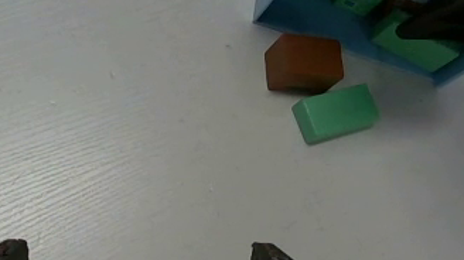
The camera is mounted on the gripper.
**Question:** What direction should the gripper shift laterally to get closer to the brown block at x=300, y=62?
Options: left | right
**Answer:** right

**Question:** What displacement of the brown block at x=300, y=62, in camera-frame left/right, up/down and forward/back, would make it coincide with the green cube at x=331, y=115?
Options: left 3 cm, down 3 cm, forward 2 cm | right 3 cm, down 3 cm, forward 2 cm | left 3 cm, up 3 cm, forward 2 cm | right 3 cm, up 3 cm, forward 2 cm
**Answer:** right 3 cm, down 3 cm, forward 2 cm

